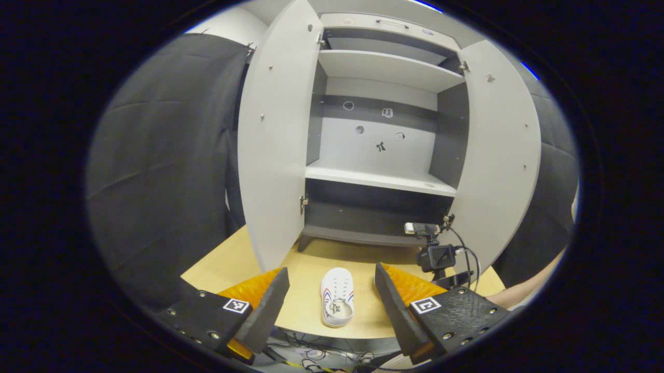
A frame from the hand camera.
Please tell me the depth of the open grey shoe cabinet @ column 383, row 130 as seen from the camera.
A: 75 mm B: 300 mm C: 150 mm D: 601 mm

D

For this image, determine the depth of the spot at column 259, row 191.
A: 256 mm B: 68 mm C: 132 mm

A

which of the spot at column 228, row 186 and the spot at column 445, row 134 does the camera see from farther away
A: the spot at column 228, row 186 B: the spot at column 445, row 134

A

Camera distance of the spot at column 415, row 94?
A: 291 mm B: 526 mm C: 161 mm

B

Determine whether the spot at column 255, row 149 or the spot at column 368, row 231 is closer to the camera.
A: the spot at column 255, row 149 B: the spot at column 368, row 231

A

Tell me the distance between the open grey shoe cabinet @ column 383, row 130 and the spot at column 228, row 186.
A: 857 mm B: 555 mm C: 360 mm D: 1324 mm

A

